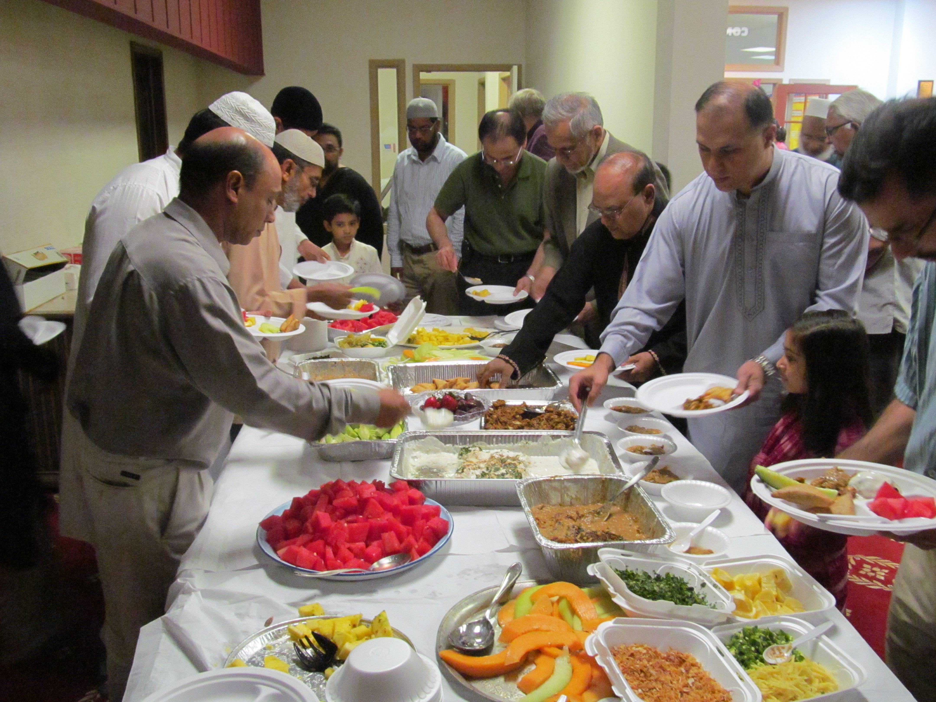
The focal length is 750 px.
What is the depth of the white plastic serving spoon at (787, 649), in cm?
110.6
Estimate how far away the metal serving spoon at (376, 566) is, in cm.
135.9
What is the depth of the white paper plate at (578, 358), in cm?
270.9
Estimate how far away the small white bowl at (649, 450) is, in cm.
191.4
